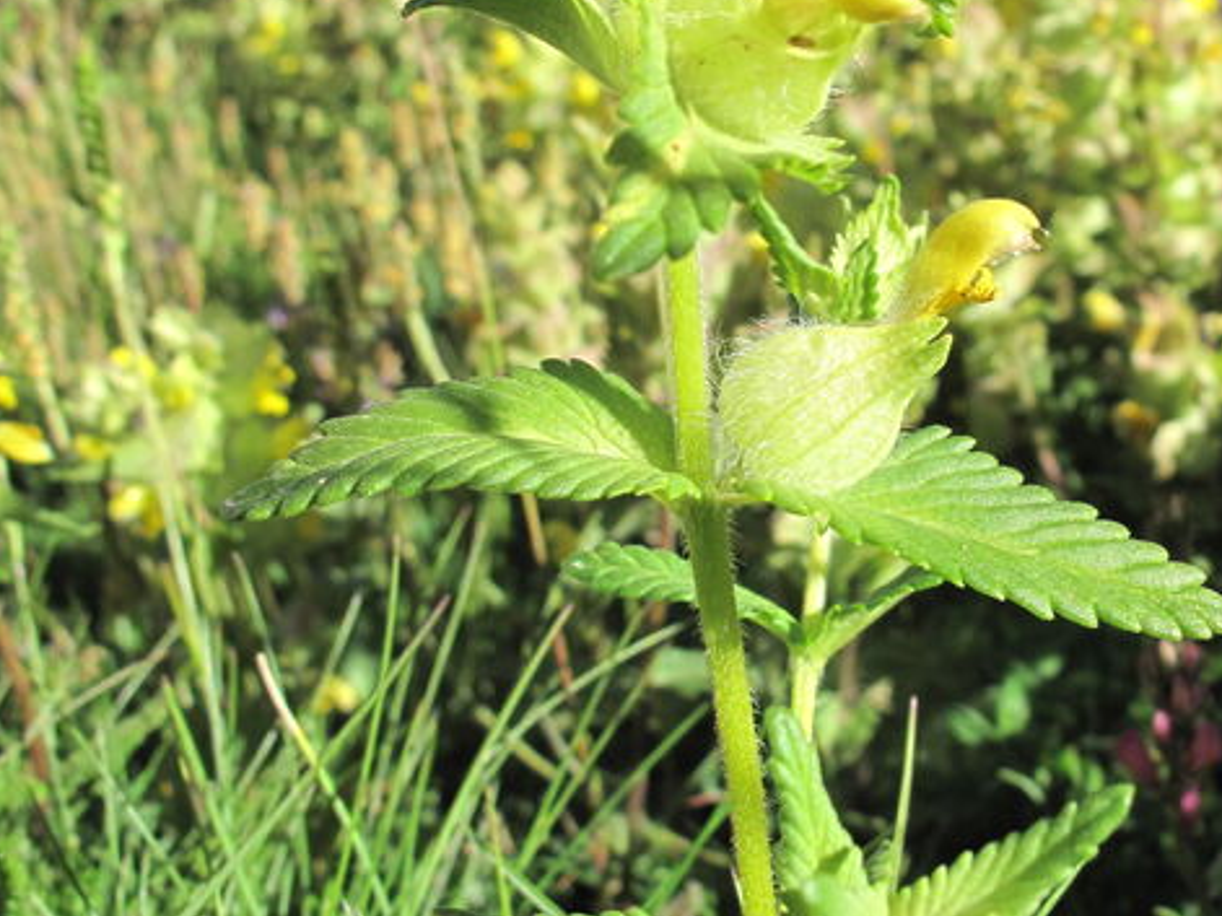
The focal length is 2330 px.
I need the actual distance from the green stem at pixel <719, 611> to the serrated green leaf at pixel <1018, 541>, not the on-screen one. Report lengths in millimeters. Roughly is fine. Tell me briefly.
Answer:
About 28 mm apart.
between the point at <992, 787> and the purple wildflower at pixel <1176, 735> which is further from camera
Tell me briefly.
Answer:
My answer is the point at <992, 787>.
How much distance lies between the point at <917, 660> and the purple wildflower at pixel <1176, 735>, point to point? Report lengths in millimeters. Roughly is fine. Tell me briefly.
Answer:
Roughly 90 mm.
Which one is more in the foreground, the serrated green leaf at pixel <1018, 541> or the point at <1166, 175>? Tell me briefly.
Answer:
The serrated green leaf at pixel <1018, 541> is nearer.
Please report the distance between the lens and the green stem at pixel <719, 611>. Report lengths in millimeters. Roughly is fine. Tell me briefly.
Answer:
Close to 206 mm.
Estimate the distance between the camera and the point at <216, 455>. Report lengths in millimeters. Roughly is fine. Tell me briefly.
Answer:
Around 435 mm.
